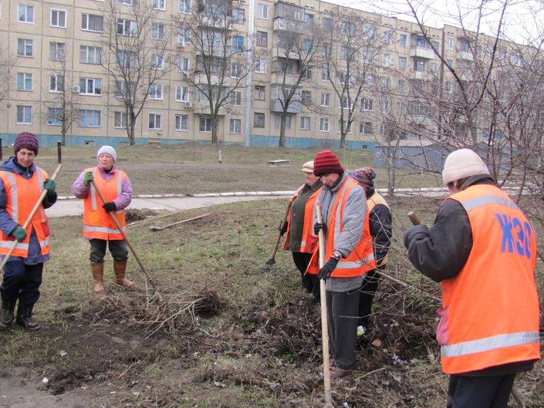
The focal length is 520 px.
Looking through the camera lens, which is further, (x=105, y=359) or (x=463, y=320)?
(x=105, y=359)

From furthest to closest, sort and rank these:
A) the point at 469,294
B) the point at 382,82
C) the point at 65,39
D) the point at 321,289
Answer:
the point at 65,39
the point at 382,82
the point at 321,289
the point at 469,294

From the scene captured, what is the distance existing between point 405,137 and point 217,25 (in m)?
40.3

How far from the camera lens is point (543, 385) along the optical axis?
141 inches

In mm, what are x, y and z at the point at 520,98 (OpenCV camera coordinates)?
(1800, -766, 3778)

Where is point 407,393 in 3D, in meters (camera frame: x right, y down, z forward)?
(0.97, 1.37, 3.72)

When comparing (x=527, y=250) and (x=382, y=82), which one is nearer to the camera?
(x=527, y=250)

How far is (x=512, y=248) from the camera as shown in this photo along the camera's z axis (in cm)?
243

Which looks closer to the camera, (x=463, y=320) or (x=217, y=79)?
(x=463, y=320)

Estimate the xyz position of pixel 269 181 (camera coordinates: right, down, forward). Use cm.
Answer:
(-10, -91, 2122)

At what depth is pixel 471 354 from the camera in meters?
2.44

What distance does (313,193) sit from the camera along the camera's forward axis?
5589 millimetres

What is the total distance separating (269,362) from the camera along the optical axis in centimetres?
425

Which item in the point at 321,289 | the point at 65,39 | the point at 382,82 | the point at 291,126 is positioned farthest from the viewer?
the point at 291,126

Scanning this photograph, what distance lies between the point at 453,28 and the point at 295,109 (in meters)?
45.2

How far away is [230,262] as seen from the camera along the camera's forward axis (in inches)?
283

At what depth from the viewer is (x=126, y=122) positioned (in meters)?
42.7

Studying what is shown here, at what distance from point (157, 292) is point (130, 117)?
38698 millimetres

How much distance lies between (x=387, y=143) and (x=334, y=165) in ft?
4.76

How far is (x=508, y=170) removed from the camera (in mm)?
3945

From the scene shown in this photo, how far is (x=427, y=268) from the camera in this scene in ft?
8.21

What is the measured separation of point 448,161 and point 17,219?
377 centimetres

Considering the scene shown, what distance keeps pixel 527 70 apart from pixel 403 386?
2.54 meters
